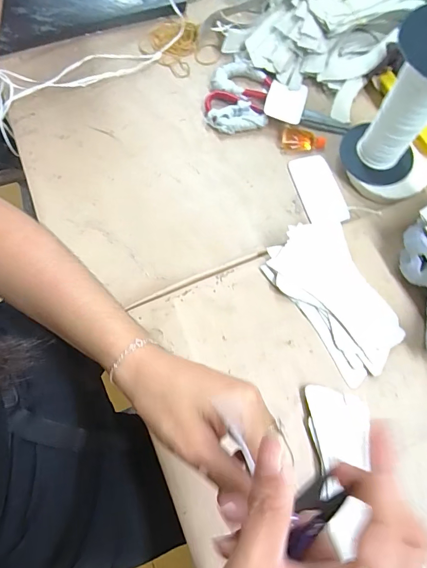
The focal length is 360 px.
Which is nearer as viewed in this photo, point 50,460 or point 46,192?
point 50,460

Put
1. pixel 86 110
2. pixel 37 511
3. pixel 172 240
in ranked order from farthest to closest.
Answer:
pixel 86 110 > pixel 172 240 > pixel 37 511

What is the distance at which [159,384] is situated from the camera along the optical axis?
0.727 feet

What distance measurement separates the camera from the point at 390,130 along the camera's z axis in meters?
0.414

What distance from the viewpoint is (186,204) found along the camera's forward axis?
1.568ft

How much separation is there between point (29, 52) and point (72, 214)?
0.294 m

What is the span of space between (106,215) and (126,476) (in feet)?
1.118

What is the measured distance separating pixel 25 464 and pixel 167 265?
0.253 m

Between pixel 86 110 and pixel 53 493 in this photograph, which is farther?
pixel 86 110

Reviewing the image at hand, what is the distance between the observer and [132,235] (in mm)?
465

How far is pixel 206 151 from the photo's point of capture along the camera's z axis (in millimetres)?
508

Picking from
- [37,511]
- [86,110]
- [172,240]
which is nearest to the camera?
[37,511]

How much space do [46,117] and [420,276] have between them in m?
0.538

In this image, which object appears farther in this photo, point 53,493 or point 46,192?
point 46,192

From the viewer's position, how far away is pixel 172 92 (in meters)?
0.541

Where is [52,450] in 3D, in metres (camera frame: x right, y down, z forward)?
(-0.158, 0.163, 0.351)

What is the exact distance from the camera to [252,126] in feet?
1.683

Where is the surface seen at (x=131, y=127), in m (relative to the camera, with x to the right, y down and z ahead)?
(-0.118, -0.228, 0.519)

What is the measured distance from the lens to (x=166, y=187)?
0.487 metres

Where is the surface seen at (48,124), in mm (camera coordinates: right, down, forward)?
(-238, -231, 516)

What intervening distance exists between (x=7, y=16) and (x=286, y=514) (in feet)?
2.418

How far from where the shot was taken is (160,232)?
0.468 meters

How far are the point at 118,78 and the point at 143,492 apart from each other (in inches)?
23.54
